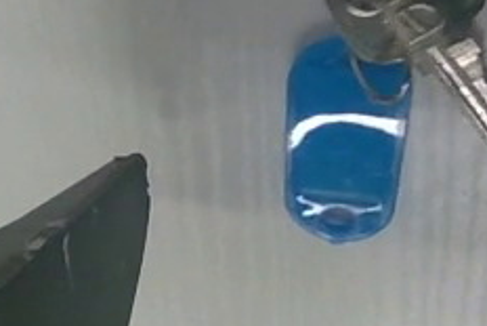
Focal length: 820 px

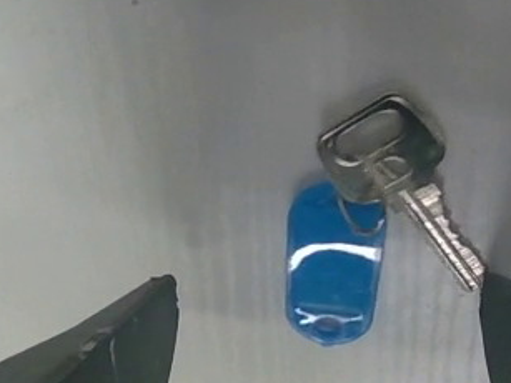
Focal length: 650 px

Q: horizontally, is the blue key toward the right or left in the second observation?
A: Right
